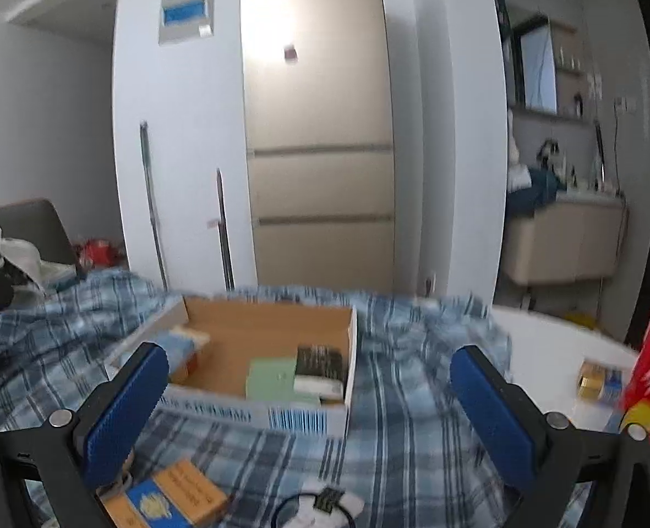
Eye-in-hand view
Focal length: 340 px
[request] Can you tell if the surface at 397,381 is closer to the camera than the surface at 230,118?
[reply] yes
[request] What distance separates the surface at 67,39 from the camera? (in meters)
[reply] approximately 2.03 m
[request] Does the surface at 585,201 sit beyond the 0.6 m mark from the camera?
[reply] yes
